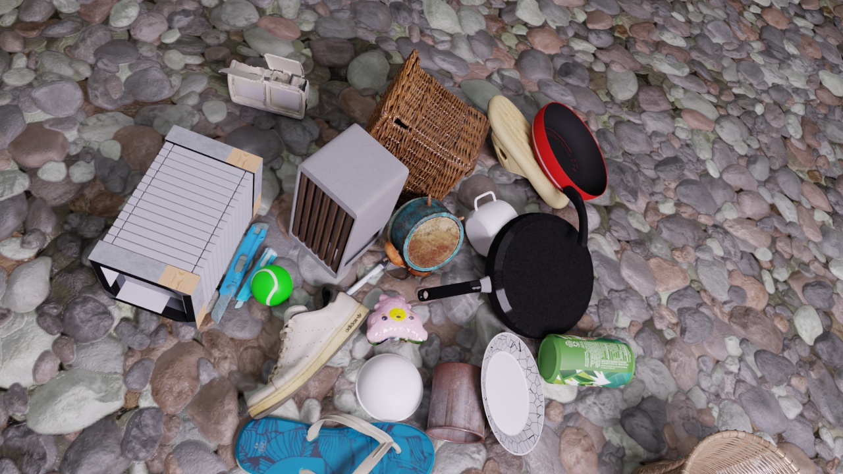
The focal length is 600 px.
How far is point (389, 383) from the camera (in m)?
0.93
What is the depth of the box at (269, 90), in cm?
107.3
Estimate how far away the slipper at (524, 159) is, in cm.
120.3
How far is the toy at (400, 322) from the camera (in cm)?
99.7
